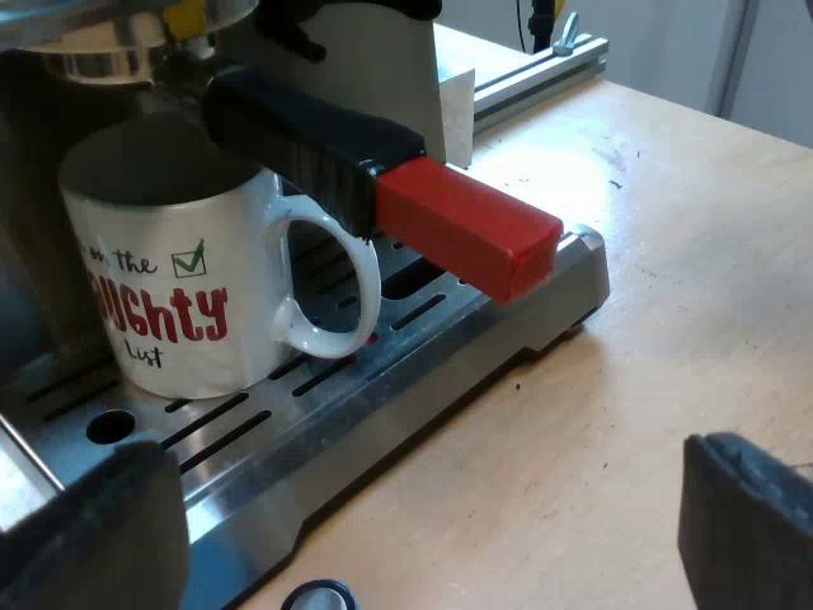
Were the white mug exchanged with an item placed at the very middle of the picture, in which direction, left or right, would the item be carried?
=> Left
If this were one lens of a stereo pair, which would show the smaller disparity between left and right images: the red-ended holder handle or the white mug?
=> The white mug
Measuring each object's horizontal distance from the right edge of the image, which is closer, the red-ended holder handle or the white mug?
=> The red-ended holder handle
Is the claim 'the red-ended holder handle is nearer the camera than the white mug' false?
=> No
